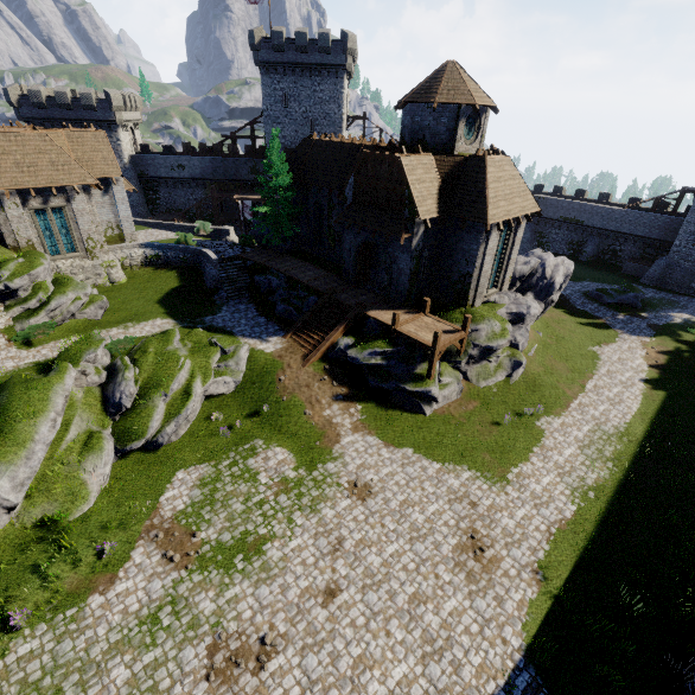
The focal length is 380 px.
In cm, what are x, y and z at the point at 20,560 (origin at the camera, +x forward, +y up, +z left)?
(1400, -775, 1191)

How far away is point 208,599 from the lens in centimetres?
1362

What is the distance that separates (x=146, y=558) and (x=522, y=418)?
20030 millimetres

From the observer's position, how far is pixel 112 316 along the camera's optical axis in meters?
26.9

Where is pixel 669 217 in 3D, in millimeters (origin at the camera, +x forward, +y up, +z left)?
(42801, 14796, -36620)

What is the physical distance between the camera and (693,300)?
39.6 m

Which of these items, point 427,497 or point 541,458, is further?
point 541,458

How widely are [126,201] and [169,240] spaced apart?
4.88 meters

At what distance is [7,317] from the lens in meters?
23.2

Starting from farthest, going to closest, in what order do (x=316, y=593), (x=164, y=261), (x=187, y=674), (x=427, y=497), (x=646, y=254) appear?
(x=646, y=254)
(x=164, y=261)
(x=427, y=497)
(x=316, y=593)
(x=187, y=674)

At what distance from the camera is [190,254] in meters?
33.0

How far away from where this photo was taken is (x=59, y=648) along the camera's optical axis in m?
12.3

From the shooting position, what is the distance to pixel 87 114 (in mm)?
44189

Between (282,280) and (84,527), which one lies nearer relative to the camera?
(84,527)

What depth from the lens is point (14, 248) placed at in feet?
87.8

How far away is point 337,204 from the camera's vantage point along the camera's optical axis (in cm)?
3092

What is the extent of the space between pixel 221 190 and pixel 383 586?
169ft

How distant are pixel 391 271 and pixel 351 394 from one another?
8600 millimetres

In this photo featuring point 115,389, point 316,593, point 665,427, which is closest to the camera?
point 316,593

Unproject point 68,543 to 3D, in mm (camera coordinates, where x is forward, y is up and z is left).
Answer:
(14675, -7495, 10680)

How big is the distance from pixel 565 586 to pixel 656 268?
42484 mm

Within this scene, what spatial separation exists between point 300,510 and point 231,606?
4.30 metres

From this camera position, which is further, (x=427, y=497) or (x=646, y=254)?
(x=646, y=254)
